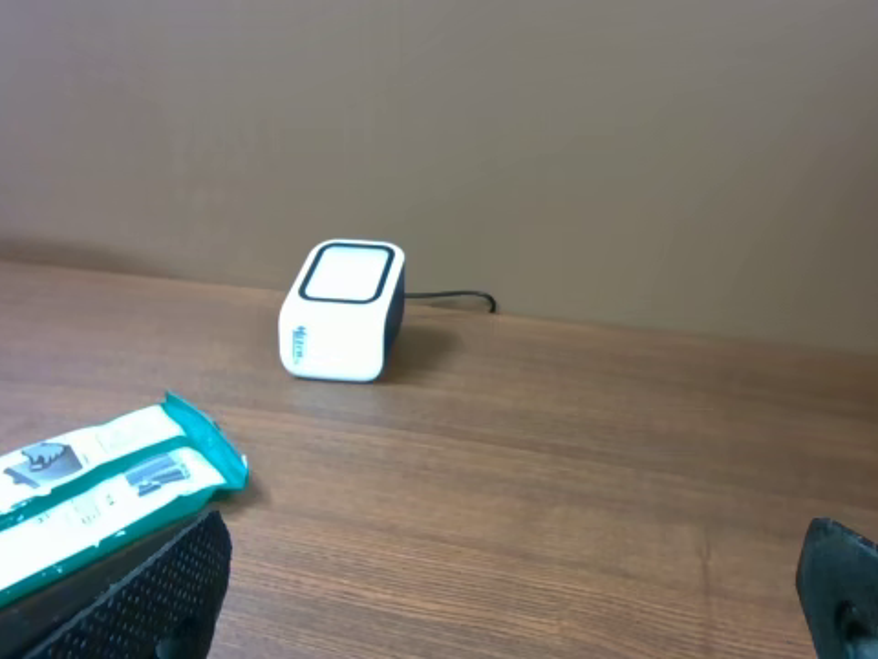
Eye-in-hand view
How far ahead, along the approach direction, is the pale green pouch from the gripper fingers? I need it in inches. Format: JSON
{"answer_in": 7.3}
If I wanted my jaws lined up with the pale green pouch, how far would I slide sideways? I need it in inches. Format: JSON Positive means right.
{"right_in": -10.7}
